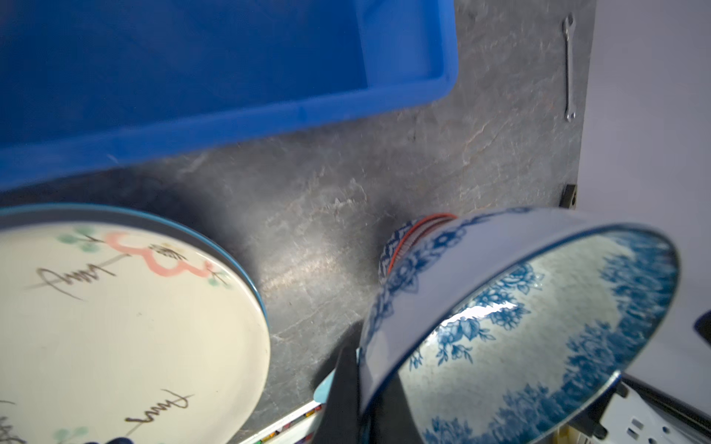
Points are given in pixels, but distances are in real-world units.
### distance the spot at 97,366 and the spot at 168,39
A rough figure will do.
21 centimetres.

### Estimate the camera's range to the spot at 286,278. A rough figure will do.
24 centimetres.

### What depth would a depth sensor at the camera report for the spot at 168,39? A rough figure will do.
17 centimetres.

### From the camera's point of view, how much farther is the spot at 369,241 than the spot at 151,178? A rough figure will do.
9 centimetres.

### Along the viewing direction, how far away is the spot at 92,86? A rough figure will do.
16 centimetres.

